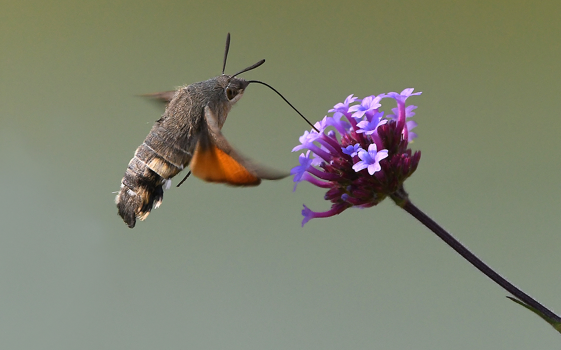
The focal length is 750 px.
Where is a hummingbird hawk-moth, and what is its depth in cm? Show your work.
Location: (189, 145)
Edges: (120, 214), (263, 61)
Span in the image = sqrt((263 - 120)**2 + (214 - 61)**2) = 209 px
Real span ~ 3.9 cm
Depth = focal length * real span / span in the image = 750 * 3.9 / 209 = 14.0 cm
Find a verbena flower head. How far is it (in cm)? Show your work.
Location: (359, 153)
Edges: (302, 210), (420, 94)
Span in the image = sqrt((420 - 302)**2 + (210 - 94)**2) = 165 px
Real span ~ 2.8 cm
Depth = focal length * real span / span in the image = 750 * 2.8 / 165 = 12.7 cm
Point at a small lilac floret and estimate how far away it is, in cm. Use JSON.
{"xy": [370, 159], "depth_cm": 12.1}
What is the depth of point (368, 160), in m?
0.12
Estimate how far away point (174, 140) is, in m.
0.14
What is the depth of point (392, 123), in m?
0.13
